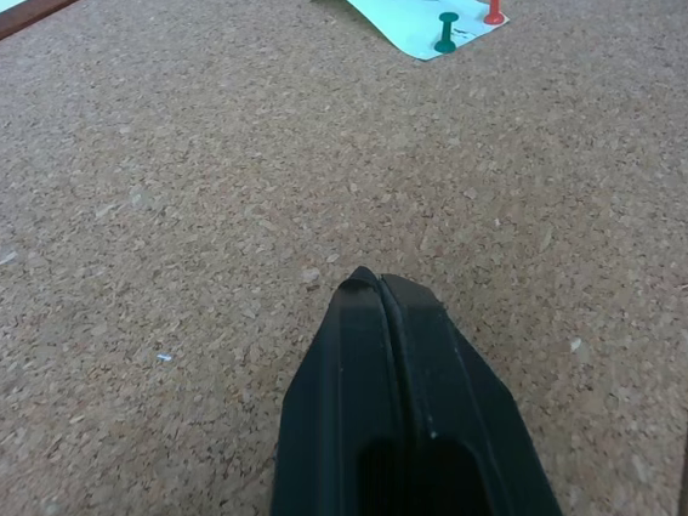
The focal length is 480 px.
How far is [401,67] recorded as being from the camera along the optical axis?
0.166m

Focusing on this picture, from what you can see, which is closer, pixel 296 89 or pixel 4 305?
pixel 4 305

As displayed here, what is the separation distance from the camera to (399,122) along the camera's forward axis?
0.146 metres

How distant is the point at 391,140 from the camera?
14.1 cm

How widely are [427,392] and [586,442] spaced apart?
0.042 metres

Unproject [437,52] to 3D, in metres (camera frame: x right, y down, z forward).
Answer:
(0.034, -0.074, 0.170)

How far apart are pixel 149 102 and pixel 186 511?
129mm

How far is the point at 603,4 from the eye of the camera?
7.43 inches

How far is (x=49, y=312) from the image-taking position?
10.8 centimetres

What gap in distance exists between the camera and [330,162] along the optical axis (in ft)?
0.445

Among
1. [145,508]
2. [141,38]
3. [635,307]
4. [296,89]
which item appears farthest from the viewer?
[141,38]

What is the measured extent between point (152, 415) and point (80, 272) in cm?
4.4

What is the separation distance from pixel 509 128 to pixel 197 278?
0.099 meters

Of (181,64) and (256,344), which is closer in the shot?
(256,344)

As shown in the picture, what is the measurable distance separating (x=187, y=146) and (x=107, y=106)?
40 millimetres

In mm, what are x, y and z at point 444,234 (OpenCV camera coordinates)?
(25, -6, 118)

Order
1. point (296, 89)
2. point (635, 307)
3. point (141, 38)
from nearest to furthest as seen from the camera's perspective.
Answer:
point (635, 307), point (296, 89), point (141, 38)

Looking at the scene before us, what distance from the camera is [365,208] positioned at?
12.4cm

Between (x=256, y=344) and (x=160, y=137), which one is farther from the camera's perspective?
(x=160, y=137)

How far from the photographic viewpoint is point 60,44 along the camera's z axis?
0.617ft

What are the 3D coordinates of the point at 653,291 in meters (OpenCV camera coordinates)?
(0.068, 0.007, 0.105)

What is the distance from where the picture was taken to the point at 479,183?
0.420 ft
